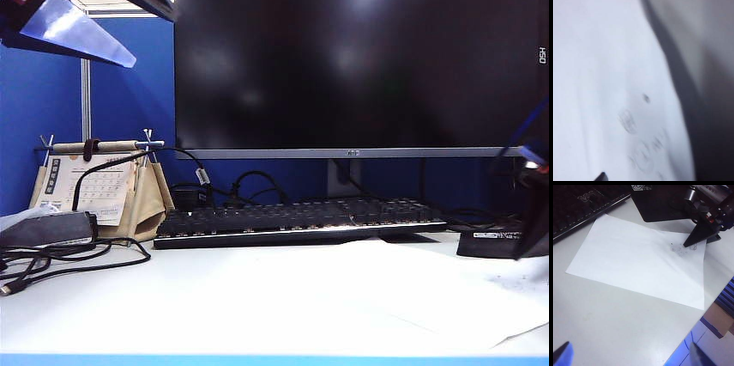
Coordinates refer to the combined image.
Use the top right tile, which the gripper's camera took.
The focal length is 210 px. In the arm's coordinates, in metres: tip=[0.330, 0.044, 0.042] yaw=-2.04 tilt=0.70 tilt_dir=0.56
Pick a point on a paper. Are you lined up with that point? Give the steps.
Paper: at (590, 75)
Going straight down, the gripper lands at: (669, 161)
Gap right in the image ~ -0.063 m
Gap up in the image ~ 0.039 m
Image right, in the arm's axes = (cos(yaw), sin(yaw)) = (cos(-2.04), sin(-2.04)) = (-0.452, -0.892)
Image up, in the arm's axes = (-sin(yaw), cos(yaw)) = (0.892, -0.452)
Move = gap right * image right + gap up * image up = -0.063 * (-0.452, -0.892) + 0.039 * (0.892, -0.452) = (0.063, 0.039) m
Target = tip + move = (0.330, 0.044) + (0.063, 0.039) = (0.393, 0.083) m
Length of the move = sqrt(0.063**2 + 0.039**2) = 0.074 m
Lined up (within 0.02 m)? 0.074 >= 0.02, so no
